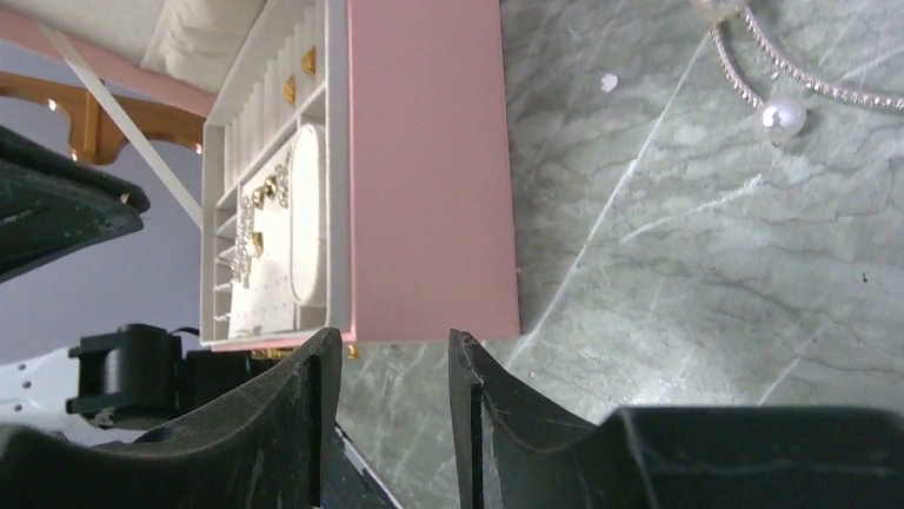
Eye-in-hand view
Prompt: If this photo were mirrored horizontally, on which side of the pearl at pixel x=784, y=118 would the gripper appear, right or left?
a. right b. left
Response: a

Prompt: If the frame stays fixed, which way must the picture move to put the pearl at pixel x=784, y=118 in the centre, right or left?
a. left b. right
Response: a

